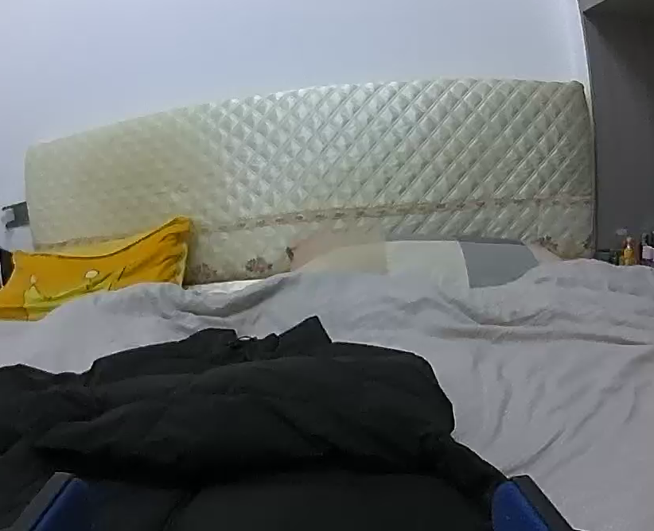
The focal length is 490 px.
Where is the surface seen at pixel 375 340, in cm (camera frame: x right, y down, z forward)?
(7.6, 11.6, 75.5)

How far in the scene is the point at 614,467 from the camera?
40.2 cm

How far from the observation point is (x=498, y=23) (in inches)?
48.61

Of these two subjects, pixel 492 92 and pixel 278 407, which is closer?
pixel 278 407

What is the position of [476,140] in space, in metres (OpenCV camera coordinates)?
(0.391, -0.335, 1.215)

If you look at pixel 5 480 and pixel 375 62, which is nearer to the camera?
pixel 5 480

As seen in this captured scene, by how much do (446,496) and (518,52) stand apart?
1292 millimetres

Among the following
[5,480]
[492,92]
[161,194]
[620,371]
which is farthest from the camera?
[161,194]

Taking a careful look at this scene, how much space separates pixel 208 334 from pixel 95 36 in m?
1.21

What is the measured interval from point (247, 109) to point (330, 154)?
25.9cm

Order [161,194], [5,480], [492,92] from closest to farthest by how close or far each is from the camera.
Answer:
[5,480] → [492,92] → [161,194]

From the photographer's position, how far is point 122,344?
2.483 feet

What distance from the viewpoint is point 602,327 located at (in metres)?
0.69

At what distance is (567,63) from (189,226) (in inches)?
46.91

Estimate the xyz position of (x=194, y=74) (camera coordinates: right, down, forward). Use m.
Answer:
(-0.375, -0.576, 1.332)

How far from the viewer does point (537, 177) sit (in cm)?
121.8

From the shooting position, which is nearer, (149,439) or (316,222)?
(149,439)

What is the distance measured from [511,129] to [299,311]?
2.580 ft

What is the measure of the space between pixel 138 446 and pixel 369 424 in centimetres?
20.1

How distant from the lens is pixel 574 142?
1.20 metres

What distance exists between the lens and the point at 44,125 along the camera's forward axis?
1.40 meters

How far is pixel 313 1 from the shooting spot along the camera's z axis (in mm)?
1267

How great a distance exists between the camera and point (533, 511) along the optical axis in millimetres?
90
